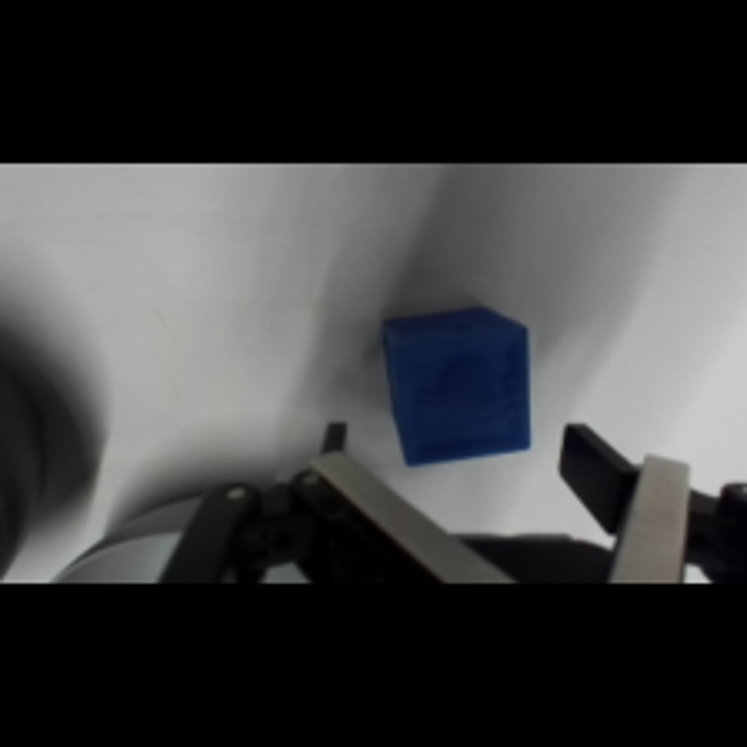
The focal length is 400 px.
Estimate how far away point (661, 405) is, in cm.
22.3
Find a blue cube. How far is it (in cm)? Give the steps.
Pixel: (458, 378)
Opposite edges: (391, 395), (529, 375)
Span in pixels = √((529 - 391)² + (395 - 375)²) = 139 px
True span ≈ 5.4 cm
Depth = focal length · true span / span in pixels = 400 · 5.4 / 139 = 15.5 cm
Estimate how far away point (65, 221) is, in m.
0.175
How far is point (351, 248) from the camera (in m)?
0.188
